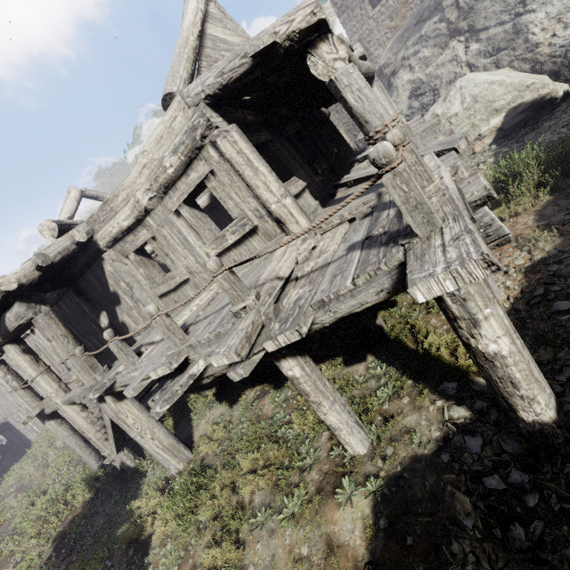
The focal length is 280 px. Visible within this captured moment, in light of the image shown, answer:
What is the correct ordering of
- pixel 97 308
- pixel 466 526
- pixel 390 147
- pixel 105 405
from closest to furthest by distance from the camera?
1. pixel 390 147
2. pixel 466 526
3. pixel 105 405
4. pixel 97 308

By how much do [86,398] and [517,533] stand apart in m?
6.33

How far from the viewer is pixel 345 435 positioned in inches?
156

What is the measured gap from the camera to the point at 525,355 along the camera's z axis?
249cm

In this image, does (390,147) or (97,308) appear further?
(97,308)

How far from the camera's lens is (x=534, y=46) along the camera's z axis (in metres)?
8.81

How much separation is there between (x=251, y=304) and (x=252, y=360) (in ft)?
2.50

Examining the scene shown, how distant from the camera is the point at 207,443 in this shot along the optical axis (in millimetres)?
6656

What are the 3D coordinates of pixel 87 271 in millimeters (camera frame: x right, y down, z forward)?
(-5559, -389, 8031)

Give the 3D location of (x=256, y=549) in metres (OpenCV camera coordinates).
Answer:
(-0.40, 3.67, 3.96)

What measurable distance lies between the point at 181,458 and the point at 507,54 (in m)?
15.7

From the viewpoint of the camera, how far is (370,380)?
5.02m

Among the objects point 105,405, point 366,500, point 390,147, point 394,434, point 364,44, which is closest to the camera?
point 390,147

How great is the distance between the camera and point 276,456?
4938 mm

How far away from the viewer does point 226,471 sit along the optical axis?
5297 mm

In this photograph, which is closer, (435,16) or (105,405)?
(105,405)

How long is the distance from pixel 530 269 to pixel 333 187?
4.45 metres

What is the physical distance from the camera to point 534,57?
350 inches

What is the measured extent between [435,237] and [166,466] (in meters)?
7.52

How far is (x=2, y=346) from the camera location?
22.9ft

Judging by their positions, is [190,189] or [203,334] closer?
[203,334]

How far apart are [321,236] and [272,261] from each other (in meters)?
1.01

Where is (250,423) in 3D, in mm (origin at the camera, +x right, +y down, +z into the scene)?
(-753, 3043, 6262)
